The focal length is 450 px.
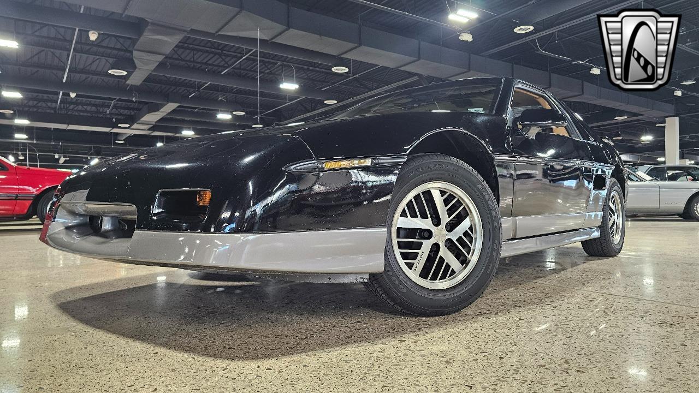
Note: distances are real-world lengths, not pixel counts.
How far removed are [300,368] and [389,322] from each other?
0.54m

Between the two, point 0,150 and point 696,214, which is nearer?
point 696,214

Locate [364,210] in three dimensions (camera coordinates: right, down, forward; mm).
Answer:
(56, 52, 1655)

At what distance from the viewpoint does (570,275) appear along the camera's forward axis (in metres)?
2.78

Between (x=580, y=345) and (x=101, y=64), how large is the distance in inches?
625

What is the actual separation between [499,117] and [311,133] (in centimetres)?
112

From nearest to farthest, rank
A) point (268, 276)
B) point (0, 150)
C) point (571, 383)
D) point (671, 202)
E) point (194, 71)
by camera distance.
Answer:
point (571, 383), point (268, 276), point (671, 202), point (194, 71), point (0, 150)

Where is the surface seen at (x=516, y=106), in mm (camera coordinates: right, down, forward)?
(955, -516, 2541)

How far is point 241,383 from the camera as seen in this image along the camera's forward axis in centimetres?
118

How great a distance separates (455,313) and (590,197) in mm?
1760

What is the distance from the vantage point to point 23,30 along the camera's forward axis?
1102cm

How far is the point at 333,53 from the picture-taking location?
32.6 ft

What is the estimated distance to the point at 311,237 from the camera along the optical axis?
155cm

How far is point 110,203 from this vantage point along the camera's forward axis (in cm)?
183

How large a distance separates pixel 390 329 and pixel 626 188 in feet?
10.8

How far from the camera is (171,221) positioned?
1579 mm

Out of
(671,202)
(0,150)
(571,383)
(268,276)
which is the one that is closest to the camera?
(571,383)

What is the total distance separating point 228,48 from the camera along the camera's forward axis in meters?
12.6

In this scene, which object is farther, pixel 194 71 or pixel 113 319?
pixel 194 71

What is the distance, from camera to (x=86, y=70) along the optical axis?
46.1 feet

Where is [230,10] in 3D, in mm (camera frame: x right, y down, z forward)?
(-2016, -3165, 7559)

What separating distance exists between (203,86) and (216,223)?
16.6 m

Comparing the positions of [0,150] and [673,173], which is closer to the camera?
[673,173]
